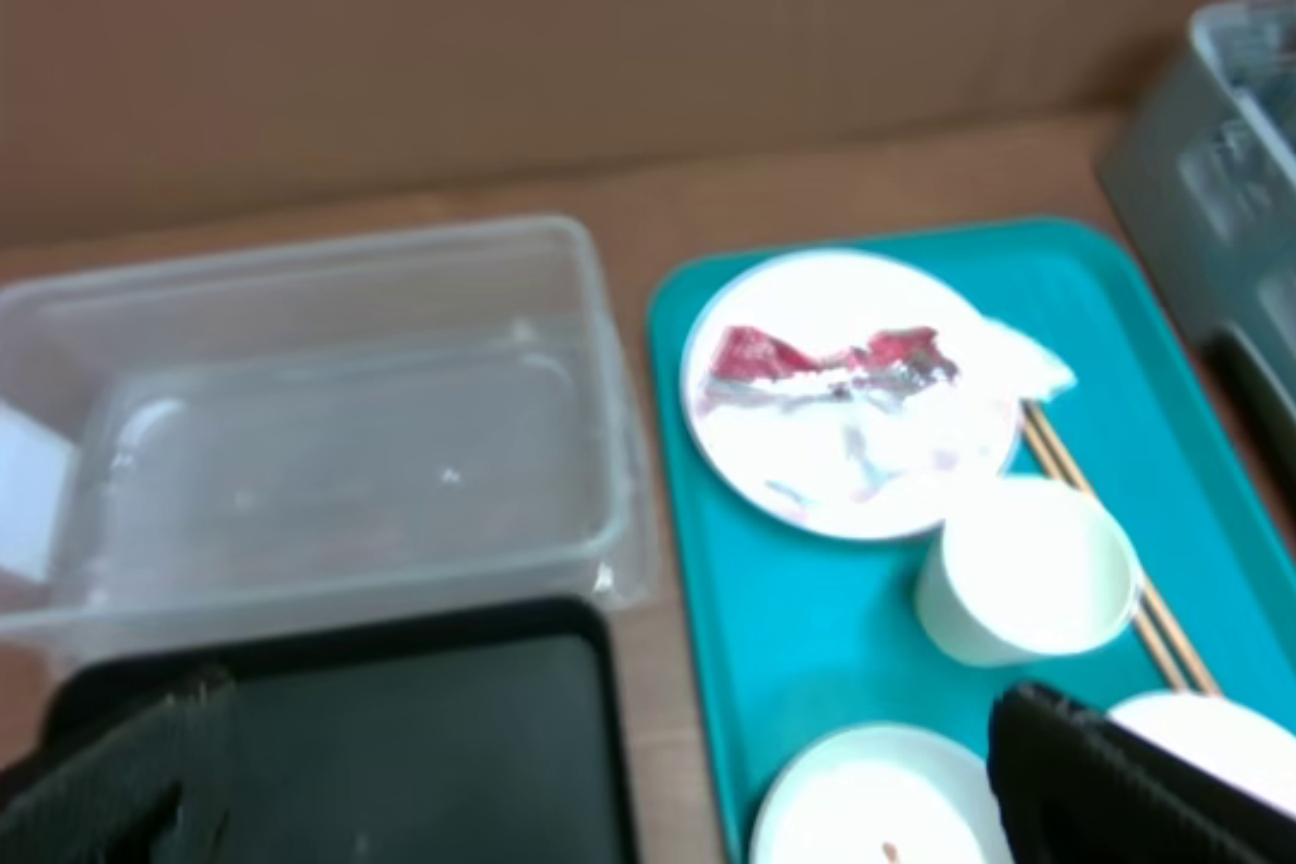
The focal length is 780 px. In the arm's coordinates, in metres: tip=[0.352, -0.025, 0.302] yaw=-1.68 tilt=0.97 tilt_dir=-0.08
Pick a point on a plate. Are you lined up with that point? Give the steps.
Plate: at (850, 464)
Going straight down, the gripper lands at: (641, 829)
Gap right in the picture ≈ 0.117 m
Gap up in the picture ≈ 0.182 m
Picture right, in the arm's axes = (cos(yaw), sin(yaw)) = (cos(-1.68), sin(-1.68)) = (-0.109, -0.994)
Picture up, in the arm's axes = (-sin(yaw), cos(yaw)) = (0.994, -0.109)
Move = gap right × picture right + gap up × picture up = 0.117 × (-0.109, -0.994) + 0.182 × (0.994, -0.109) = (0.168, -0.136) m
Target = tip + move = (0.352, -0.025) + (0.168, -0.136) = (0.520, -0.161) m
Length of the move = √(0.168² + (-0.136)²) = 0.216 m
Lined up (within 0.02 m)? 0.216 ≥ 0.02, so no
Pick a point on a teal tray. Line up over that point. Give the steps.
Teal tray: at (819, 661)
Going straight down, the gripper lands at: (641, 829)
Gap right in the picture ≈ 0.091 m
Gap up in the picture ≈ 0.077 m
Picture right, in the arm's axes = (cos(yaw), sin(yaw)) = (cos(-1.68), sin(-1.68)) = (-0.109, -0.994)
Picture up, in the arm's axes = (-sin(yaw), cos(yaw)) = (0.994, -0.109)
Move = gap right × picture right + gap up × picture up = 0.091 × (-0.109, -0.994) + 0.077 × (0.994, -0.109) = (0.067, -0.099) m
Target = tip + move = (0.352, -0.025) + (0.067, -0.099) = (0.419, -0.124) m
Length of the move = √(0.067² + (-0.099)²) = 0.120 m
Lined up already (within 0.02 m)? 0.120 ≥ 0.02, so no
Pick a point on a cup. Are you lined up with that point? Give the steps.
Cup: at (1033, 567)
Going straight down, the gripper lands at: (641, 829)
Gap right in the picture ≈ 0.173 m
Gap up in the picture ≈ 0.100 m
Picture right, in the arm's axes = (cos(yaw), sin(yaw)) = (cos(-1.68), sin(-1.68)) = (-0.109, -0.994)
Picture up, in the arm's axes = (-sin(yaw), cos(yaw)) = (0.994, -0.109)
Move = gap right × picture right + gap up × picture up = 0.173 × (-0.109, -0.994) + 0.100 × (0.994, -0.109) = (0.081, -0.183) m
Target = tip + move = (0.352, -0.025) + (0.081, -0.183) = (0.433, -0.208) m
Length of the move = √(0.081² + (-0.183)²) = 0.200 m
Lined up (within 0.02 m)? 0.200 ≥ 0.02, so no
